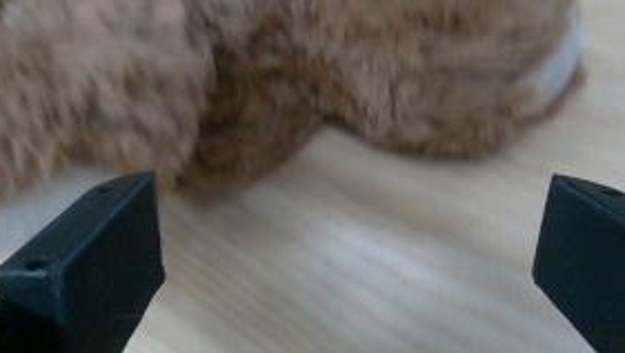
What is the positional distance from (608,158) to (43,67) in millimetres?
196

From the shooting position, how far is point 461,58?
17.7cm

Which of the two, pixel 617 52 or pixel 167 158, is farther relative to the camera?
pixel 617 52

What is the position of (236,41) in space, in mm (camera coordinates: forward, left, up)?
(180, 28, 51)

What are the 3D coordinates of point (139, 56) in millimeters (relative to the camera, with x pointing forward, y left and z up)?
(146, 53, 37)

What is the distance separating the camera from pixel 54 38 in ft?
0.474

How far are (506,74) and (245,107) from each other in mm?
99

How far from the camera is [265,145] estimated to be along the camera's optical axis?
200 millimetres

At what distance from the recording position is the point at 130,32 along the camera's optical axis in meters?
0.149

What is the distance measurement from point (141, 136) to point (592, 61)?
188mm

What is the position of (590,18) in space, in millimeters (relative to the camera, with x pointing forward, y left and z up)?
(225, -128, 73)

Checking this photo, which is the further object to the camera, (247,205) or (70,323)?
(247,205)

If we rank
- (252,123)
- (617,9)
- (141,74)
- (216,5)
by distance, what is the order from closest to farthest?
1. (141,74)
2. (216,5)
3. (252,123)
4. (617,9)

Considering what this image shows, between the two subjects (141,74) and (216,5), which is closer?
(141,74)

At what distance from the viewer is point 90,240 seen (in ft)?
0.223

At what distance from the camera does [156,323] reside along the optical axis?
0.578 feet

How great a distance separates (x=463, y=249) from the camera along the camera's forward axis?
173 millimetres

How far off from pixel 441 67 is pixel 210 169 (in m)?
0.098

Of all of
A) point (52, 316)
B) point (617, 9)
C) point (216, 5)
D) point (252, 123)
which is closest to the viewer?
point (52, 316)

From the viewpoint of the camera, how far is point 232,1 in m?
0.175

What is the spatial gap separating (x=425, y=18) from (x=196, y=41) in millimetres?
87

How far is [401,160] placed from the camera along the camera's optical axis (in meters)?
0.198
